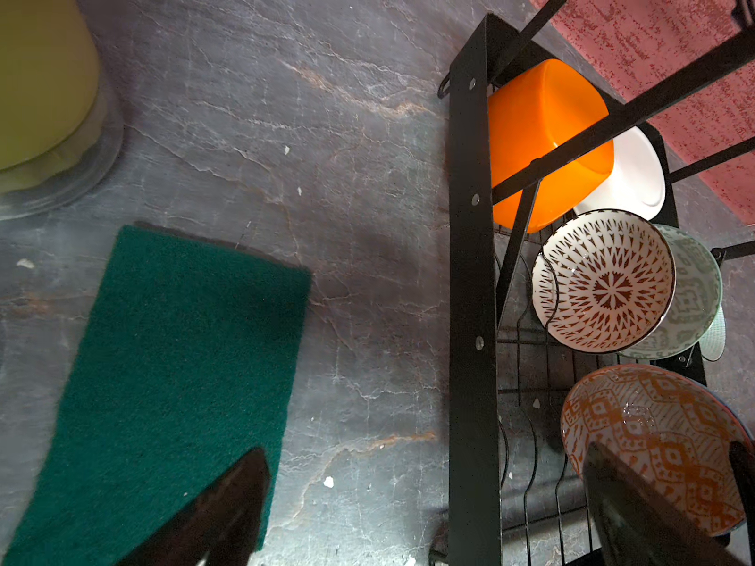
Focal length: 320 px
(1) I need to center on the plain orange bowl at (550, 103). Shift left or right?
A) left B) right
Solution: B)
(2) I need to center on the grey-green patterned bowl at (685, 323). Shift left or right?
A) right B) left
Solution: A)
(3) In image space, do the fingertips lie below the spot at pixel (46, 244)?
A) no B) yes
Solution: B)
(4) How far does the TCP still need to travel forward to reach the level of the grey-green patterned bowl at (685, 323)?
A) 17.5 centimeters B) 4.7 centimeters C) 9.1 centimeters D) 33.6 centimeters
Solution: A)
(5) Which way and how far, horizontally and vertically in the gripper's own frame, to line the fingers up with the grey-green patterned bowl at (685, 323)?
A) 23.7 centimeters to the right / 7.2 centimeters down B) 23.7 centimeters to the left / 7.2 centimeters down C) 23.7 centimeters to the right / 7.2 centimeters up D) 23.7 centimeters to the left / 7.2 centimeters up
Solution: A)
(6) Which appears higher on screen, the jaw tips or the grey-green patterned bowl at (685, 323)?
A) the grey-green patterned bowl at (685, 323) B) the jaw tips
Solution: A)
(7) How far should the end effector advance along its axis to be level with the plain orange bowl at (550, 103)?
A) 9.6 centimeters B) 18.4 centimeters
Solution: B)
